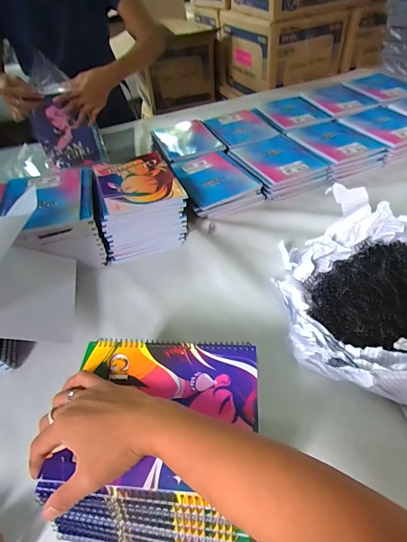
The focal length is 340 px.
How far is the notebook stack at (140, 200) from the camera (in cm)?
71.1
